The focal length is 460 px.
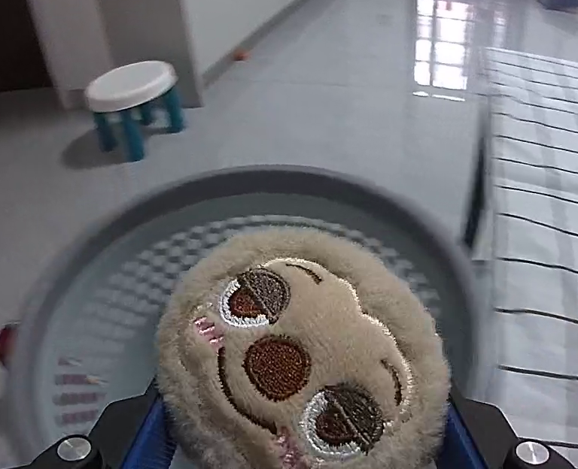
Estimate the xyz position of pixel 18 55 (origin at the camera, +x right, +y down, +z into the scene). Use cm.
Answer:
(-126.6, -83.6, 177.3)

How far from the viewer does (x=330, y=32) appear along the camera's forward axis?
1928 millimetres

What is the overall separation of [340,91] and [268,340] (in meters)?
1.46

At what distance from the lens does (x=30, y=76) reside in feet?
6.02

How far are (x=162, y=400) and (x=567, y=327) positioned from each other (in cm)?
22.4

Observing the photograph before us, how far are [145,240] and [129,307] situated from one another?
51mm

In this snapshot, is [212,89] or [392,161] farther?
[212,89]

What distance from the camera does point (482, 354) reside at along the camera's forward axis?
0.636 feet

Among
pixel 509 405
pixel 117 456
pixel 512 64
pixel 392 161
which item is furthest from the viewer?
pixel 392 161

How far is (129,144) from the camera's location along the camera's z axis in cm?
121.4

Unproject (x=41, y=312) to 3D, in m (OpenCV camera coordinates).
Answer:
(-0.148, 0.046, 0.245)

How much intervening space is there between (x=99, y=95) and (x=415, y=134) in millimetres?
878

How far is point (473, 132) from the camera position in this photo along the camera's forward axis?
123.7 centimetres

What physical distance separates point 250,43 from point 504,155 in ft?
5.48

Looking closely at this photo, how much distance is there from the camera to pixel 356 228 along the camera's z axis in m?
0.31

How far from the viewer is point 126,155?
1.27 metres

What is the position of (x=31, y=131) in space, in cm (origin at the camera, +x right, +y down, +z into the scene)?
(-96.5, -38.9, 150.6)

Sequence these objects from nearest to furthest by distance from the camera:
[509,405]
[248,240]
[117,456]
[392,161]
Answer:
1. [117,456]
2. [248,240]
3. [509,405]
4. [392,161]

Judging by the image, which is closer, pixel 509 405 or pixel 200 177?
pixel 509 405

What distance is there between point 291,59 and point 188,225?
1526 mm

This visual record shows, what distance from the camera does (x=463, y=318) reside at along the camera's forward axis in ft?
0.72

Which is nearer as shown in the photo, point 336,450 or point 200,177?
point 336,450

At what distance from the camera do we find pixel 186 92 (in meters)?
1.43
